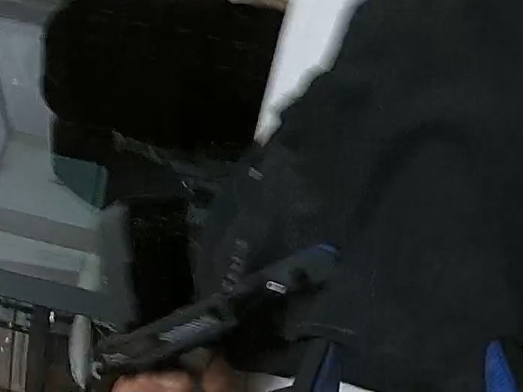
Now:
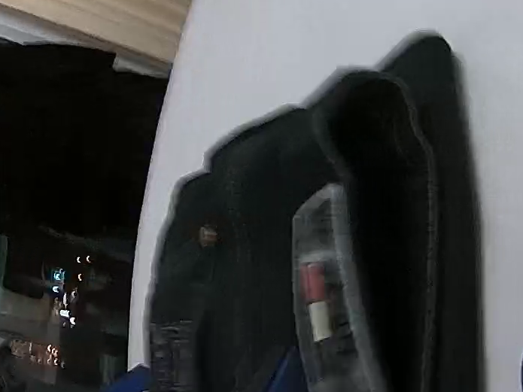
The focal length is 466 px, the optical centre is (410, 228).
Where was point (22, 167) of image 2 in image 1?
[135, 84]
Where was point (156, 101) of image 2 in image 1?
[271, 26]
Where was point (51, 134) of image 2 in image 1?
[165, 53]
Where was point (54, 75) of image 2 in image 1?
[168, 1]
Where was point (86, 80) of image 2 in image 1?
[200, 6]
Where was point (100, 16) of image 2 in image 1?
out of view
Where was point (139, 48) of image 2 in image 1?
out of view
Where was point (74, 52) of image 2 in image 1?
out of view
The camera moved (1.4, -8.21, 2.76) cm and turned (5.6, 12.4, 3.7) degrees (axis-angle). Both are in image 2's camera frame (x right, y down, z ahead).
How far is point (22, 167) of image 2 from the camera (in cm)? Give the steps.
Match in image 1: (135, 84)
Lens distortion: too large to triangulate
Depth ≈ 87.5 cm
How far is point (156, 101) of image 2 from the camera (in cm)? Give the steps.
Match in image 1: (271, 26)
Lens distortion: too large to triangulate
Depth ≈ 115.4 cm
